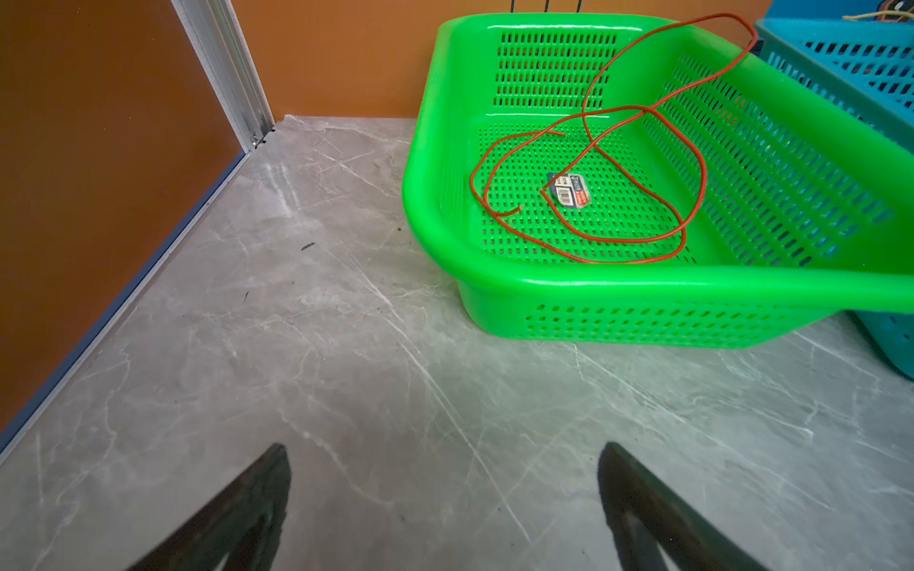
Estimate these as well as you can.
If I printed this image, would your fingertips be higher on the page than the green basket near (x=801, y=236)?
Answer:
no
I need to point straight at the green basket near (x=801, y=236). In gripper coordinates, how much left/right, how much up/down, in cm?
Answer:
21.8 cm right, then 2.2 cm up
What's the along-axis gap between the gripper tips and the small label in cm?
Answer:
about 25.6 cm
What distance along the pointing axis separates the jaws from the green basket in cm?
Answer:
about 12.5 cm
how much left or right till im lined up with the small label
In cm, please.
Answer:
12.0 cm right
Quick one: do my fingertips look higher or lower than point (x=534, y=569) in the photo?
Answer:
higher
